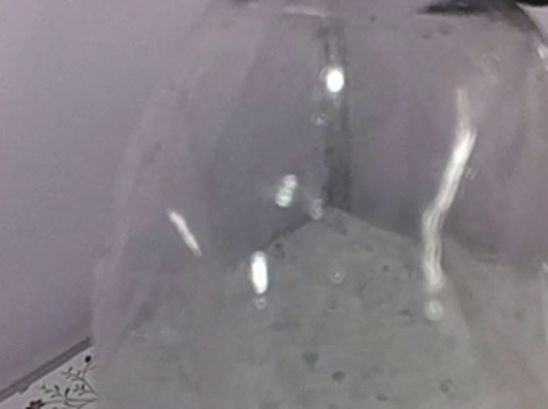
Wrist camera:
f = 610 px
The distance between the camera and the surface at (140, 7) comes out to 24.1 inches.
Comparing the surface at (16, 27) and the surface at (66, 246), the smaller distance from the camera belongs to the surface at (16, 27).
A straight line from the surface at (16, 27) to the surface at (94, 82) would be 4.1 inches long.
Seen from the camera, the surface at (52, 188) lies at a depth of 23.0 inches.
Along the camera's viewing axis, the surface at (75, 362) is 23.4 inches out.
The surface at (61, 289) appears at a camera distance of 24.1 inches.
